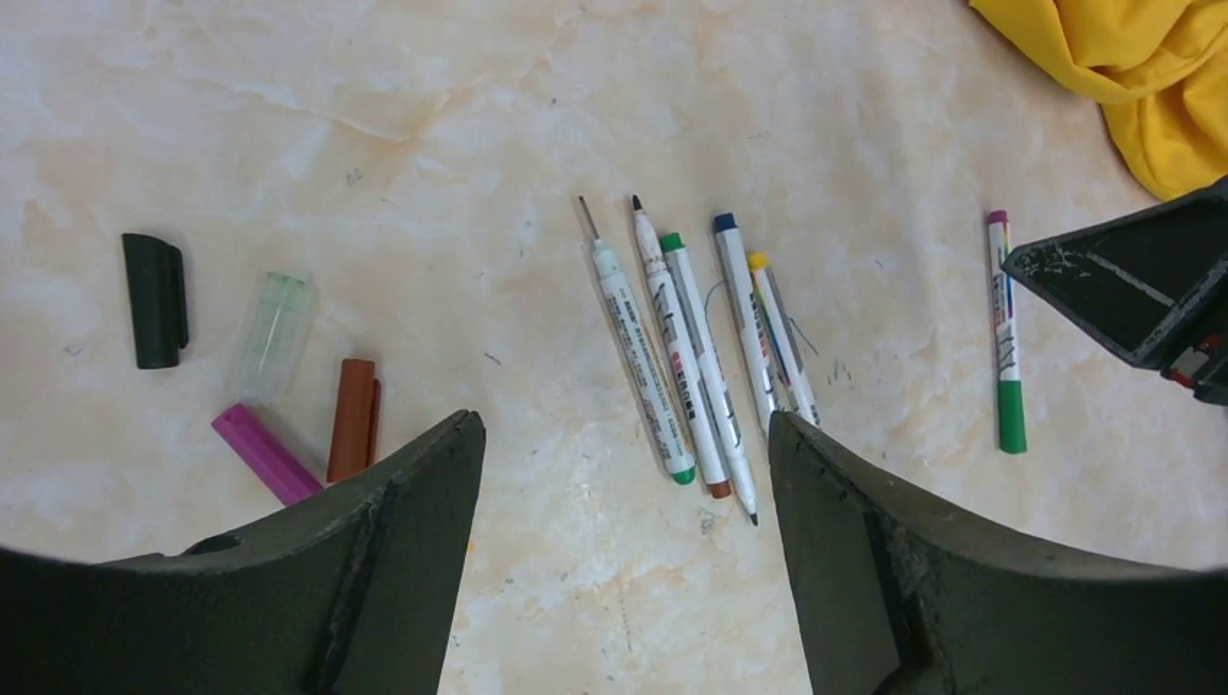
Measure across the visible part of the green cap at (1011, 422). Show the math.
Actual size ~ 4.1 cm
Endpoints: (1009, 382), (1013, 454)
Apparent size = sqrt((1013 - 1009)**2 + (454 - 382)**2) = 72 px
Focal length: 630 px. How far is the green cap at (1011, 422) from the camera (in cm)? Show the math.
Distance = focal length * actual size / apparent size = 630 * 4.1 / 72 = 35.9 cm
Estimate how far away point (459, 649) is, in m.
0.23
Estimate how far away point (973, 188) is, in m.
0.37
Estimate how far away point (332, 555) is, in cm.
7.5
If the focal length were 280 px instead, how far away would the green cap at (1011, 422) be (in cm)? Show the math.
Distance = focal length * actual size / apparent size = 280 * 4.1 / 72 = 15.9 cm
